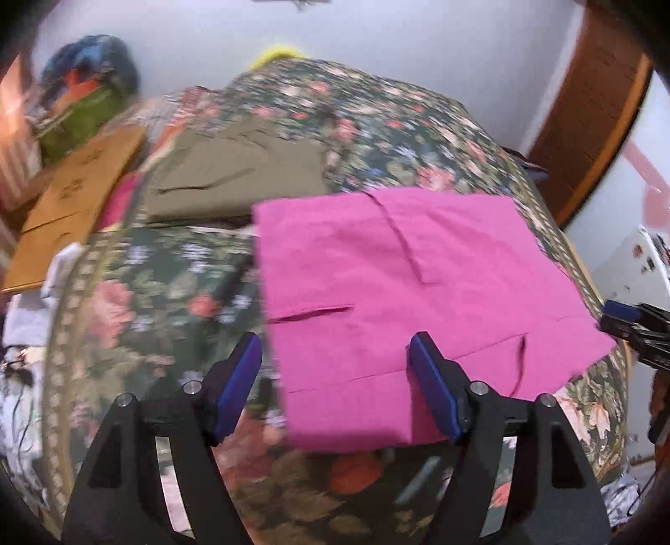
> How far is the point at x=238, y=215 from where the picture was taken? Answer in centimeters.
Around 24 cm
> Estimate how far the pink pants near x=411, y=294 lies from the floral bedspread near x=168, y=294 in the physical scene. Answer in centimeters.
Around 18 cm
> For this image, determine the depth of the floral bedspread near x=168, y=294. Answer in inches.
Around 7 in
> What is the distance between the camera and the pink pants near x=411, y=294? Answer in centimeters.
Around 15 cm
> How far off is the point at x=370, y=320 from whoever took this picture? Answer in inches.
Around 5 in
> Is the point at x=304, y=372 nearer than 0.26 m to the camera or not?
Yes
